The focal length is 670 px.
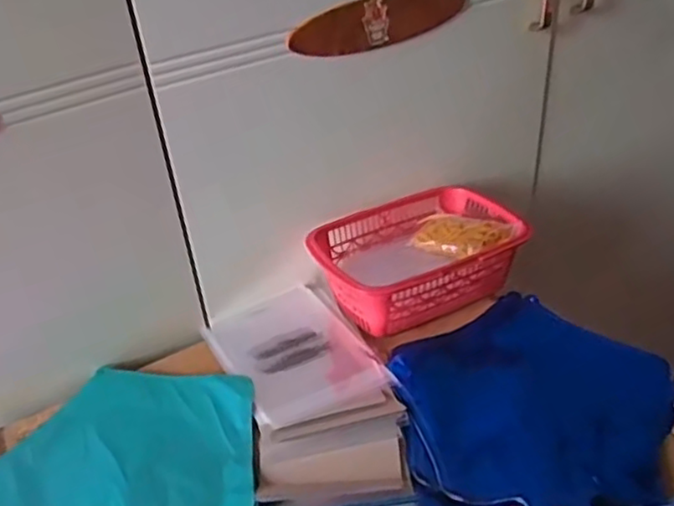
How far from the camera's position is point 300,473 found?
0.552 m

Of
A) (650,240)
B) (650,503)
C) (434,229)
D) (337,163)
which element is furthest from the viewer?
(650,240)

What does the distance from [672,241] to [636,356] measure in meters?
0.847

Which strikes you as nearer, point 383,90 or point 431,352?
point 431,352

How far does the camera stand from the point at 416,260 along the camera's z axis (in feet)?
2.380

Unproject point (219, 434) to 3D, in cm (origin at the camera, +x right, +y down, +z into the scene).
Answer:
(-10.3, 15.9, 58.9)

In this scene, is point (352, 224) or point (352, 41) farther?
point (352, 224)

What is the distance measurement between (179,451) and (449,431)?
231 mm

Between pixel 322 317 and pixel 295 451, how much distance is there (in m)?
0.186

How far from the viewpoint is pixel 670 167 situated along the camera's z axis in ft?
4.315

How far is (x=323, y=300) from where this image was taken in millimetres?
746

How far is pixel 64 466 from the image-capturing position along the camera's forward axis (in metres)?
0.575

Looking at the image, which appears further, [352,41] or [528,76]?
[528,76]

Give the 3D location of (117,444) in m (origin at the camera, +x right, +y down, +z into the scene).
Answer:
(-0.194, 0.169, 0.589)

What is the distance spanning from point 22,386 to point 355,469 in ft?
1.110

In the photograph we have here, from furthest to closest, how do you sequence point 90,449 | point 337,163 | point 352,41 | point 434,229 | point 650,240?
point 650,240 > point 337,163 > point 434,229 > point 352,41 > point 90,449

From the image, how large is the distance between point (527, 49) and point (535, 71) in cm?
3.7

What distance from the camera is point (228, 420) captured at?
60.1 centimetres

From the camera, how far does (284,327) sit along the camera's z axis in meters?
0.716

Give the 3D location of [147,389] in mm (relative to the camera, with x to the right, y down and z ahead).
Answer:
(-183, 131, 645)

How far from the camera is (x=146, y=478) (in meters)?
0.555

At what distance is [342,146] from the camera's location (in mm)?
820

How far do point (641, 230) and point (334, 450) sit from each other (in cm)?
107.2
